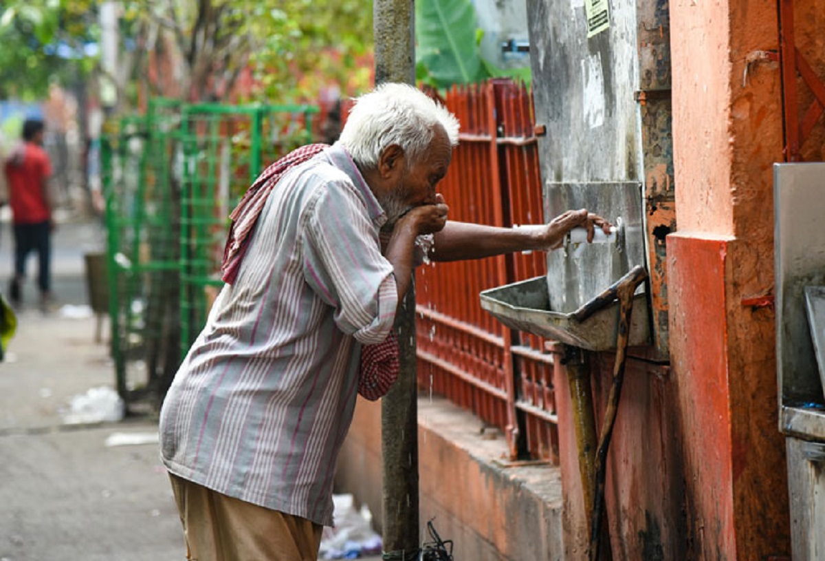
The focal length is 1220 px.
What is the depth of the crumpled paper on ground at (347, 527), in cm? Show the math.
Opposite edges: (349, 494), (349, 559)
Physical size ≈ 30.9 cm
Size in the image = 559 - 494 = 65 px
Distance = focal length × physical size / size in the image = 1220 × 30.9 / 65 = 580.0 cm
